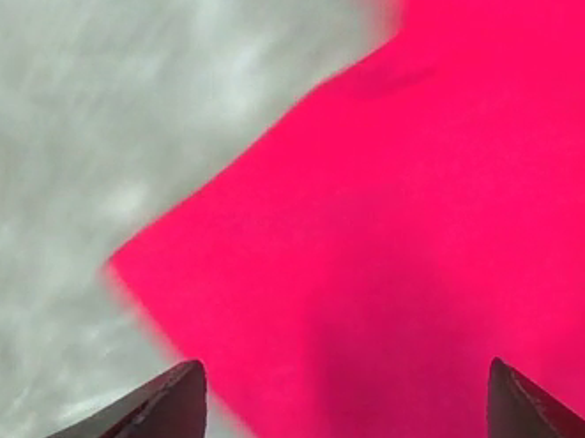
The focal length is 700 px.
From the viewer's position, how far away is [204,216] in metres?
0.20

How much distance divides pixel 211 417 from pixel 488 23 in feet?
0.48

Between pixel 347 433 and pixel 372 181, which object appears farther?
pixel 347 433

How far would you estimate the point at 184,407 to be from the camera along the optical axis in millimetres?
134

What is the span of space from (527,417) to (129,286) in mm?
139

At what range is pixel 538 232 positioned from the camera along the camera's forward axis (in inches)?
7.79

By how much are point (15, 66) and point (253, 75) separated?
63mm

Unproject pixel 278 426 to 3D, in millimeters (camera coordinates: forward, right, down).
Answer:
(226, -5, 68)

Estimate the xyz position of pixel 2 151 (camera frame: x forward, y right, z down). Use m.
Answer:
(0.204, -0.080, -0.018)

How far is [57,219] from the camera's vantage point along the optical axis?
20.9 centimetres

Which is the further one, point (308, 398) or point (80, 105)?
point (308, 398)

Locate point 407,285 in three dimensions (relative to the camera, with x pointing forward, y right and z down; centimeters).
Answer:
(20.6, 3.5, 2.0)

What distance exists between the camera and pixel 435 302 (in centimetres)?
20.7

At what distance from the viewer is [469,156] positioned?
0.19m

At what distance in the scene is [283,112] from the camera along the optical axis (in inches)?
7.64

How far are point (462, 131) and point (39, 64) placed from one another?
0.374 feet

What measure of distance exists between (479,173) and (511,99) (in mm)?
22

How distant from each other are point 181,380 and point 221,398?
9.5 centimetres

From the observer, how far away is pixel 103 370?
22.4 cm

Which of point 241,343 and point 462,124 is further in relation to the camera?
point 241,343

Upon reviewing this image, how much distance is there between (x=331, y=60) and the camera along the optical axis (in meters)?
0.19
